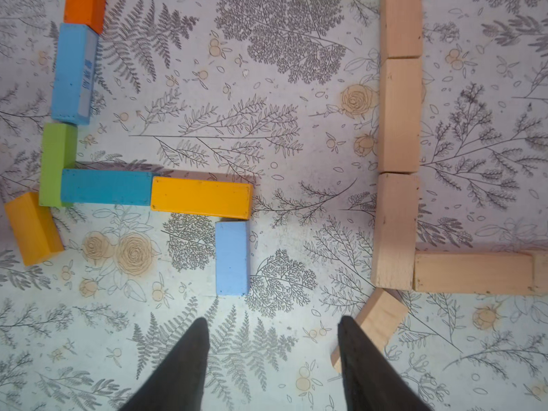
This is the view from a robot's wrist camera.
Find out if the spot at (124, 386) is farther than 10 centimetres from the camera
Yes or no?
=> yes
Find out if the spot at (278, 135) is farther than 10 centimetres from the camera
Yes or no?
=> yes
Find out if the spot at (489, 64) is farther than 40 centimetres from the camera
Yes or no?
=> no
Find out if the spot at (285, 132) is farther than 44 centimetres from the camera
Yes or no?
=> no
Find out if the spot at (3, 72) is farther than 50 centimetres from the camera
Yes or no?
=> no
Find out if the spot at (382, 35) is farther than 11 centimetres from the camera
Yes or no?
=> yes
